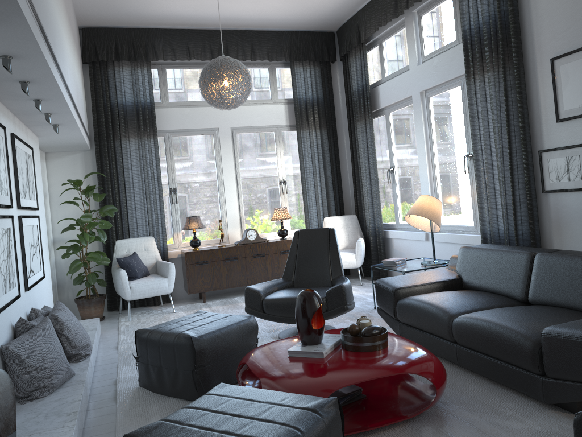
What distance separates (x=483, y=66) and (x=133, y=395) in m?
3.63

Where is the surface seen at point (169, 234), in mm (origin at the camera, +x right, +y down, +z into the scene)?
(-1495, 439, 6177)

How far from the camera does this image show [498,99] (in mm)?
4045

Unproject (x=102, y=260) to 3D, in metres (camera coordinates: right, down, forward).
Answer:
(-1.90, 0.62, 5.08)

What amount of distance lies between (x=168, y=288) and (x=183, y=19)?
310 centimetres

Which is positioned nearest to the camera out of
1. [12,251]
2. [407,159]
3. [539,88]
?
[12,251]

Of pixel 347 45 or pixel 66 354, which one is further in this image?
pixel 347 45

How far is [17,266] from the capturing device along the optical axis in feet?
10.5

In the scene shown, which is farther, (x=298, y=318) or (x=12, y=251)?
(x=12, y=251)

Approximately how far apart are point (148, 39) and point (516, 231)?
4568 mm

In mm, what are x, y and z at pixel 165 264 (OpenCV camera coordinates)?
(-1374, 723, 5520)

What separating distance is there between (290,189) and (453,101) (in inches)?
101

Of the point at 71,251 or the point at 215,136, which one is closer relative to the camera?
the point at 71,251

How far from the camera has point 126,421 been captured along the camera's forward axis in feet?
8.77

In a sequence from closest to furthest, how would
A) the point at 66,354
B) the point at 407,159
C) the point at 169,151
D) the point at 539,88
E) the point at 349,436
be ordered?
the point at 349,436 < the point at 66,354 < the point at 539,88 < the point at 407,159 < the point at 169,151

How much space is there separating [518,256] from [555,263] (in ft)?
0.96

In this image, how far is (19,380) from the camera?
2.68 metres

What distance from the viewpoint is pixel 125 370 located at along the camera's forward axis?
3.54 m

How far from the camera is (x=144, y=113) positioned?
6025 mm

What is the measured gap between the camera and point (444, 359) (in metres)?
3.14

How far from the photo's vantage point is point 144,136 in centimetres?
601

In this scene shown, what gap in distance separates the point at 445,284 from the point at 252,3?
3745 millimetres

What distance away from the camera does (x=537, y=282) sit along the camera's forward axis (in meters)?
3.03
